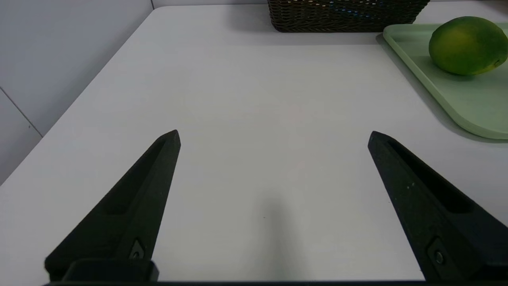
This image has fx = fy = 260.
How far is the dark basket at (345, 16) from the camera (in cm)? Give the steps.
True span ≈ 23.9 cm
Edge pixels: (270, 16), (416, 16)
Apparent span = 416 − 270 = 146 px
Distance = focal length × true span / apparent span = 260 × 23.9 / 146 = 42.6 cm
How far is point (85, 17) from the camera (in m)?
0.35
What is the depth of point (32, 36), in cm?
27.3
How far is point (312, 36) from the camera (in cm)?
42.7
